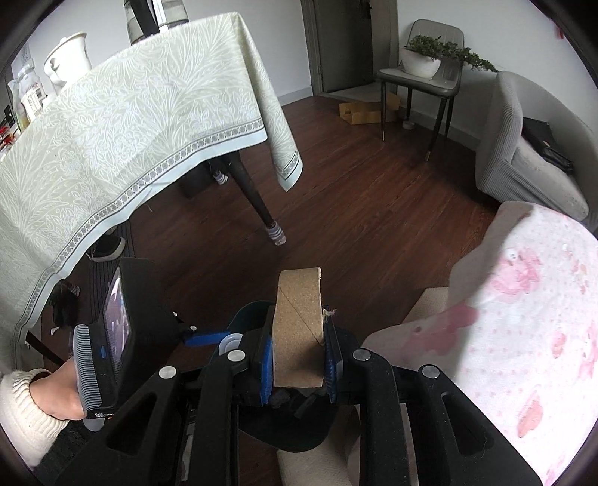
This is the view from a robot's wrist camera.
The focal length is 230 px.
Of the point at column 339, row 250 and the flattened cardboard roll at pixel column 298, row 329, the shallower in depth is the flattened cardboard roll at pixel column 298, row 329.
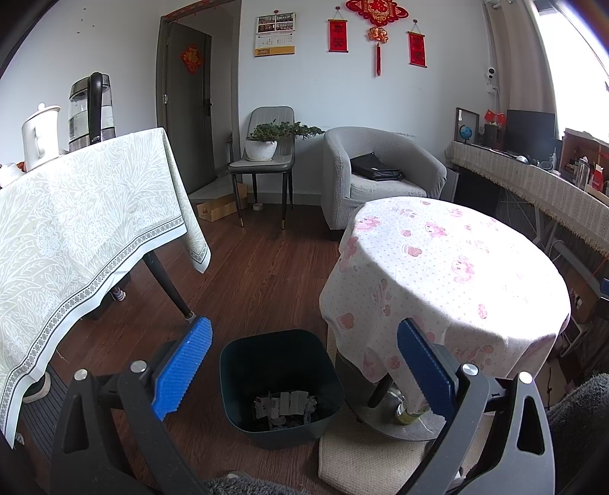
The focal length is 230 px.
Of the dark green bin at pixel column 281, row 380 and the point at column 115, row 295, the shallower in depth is the dark green bin at pixel column 281, row 380.
